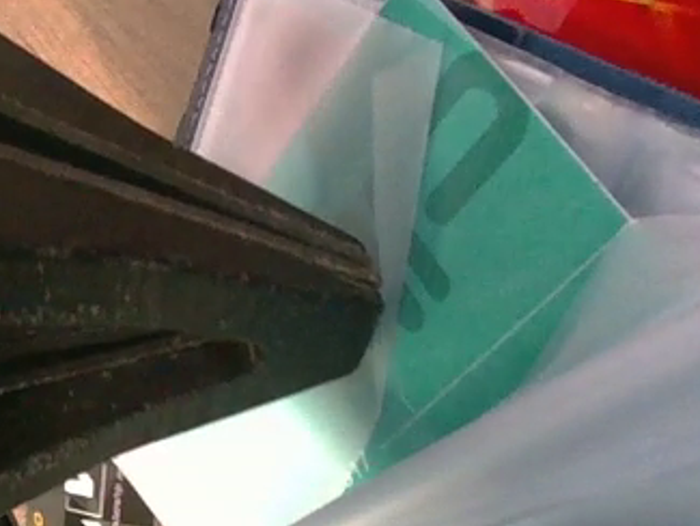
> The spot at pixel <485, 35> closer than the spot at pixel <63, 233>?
no
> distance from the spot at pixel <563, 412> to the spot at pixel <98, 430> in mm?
52
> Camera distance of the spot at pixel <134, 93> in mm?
166
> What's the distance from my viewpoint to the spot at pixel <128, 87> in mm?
168
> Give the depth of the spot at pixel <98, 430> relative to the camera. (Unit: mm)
95
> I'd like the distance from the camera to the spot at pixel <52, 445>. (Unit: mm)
94
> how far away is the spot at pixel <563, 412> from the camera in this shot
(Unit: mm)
88
